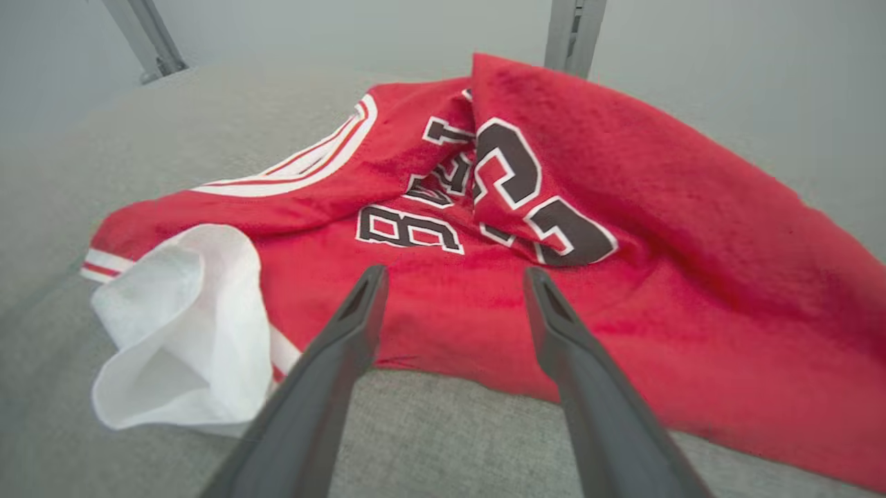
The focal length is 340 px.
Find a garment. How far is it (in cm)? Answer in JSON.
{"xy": [622, 227], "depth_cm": 16.1}
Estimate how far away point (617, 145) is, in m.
0.151
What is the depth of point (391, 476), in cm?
12.6
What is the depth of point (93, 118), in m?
0.358
